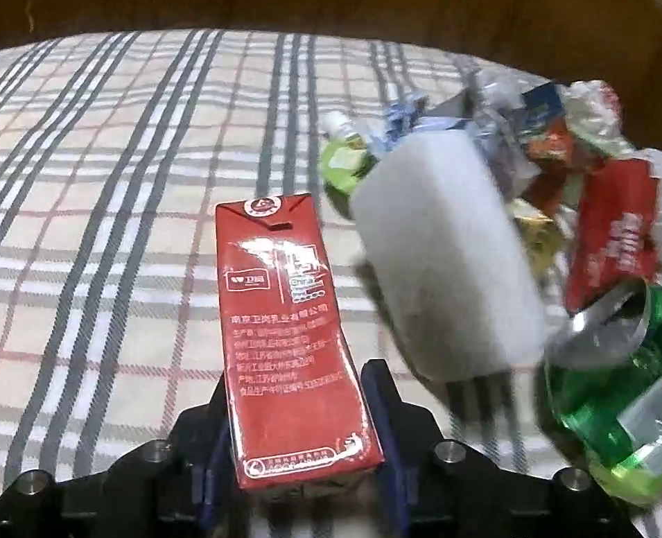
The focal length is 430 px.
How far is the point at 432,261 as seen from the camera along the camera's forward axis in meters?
0.13

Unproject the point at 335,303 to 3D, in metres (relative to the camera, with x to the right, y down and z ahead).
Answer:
(0.001, 0.009, 0.112)

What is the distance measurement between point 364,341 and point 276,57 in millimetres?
246

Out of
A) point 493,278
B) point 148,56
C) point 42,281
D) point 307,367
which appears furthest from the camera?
point 148,56

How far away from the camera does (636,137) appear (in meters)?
0.60

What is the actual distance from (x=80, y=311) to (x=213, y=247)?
0.06 metres

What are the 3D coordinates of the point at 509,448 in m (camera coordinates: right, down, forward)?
(0.070, 0.069, 0.145)

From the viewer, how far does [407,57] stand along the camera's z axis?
0.34 meters

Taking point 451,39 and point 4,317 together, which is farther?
point 451,39

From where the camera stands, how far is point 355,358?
0.526 feet

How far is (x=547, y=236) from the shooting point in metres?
0.17

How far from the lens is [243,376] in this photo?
0.10 meters

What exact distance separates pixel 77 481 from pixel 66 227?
14.7cm

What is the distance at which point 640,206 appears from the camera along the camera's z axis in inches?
6.46

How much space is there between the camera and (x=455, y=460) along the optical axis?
7.6 cm

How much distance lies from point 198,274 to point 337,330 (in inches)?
3.45

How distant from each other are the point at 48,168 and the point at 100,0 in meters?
1.19

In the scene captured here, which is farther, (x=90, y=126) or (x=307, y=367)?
(x=90, y=126)

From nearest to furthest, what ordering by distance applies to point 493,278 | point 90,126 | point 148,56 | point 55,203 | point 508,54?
point 493,278, point 55,203, point 90,126, point 148,56, point 508,54

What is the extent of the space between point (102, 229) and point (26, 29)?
121.8cm

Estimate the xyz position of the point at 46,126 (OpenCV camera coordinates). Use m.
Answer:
(-0.182, -0.093, 0.220)

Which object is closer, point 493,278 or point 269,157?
point 493,278

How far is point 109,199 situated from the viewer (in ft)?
0.62
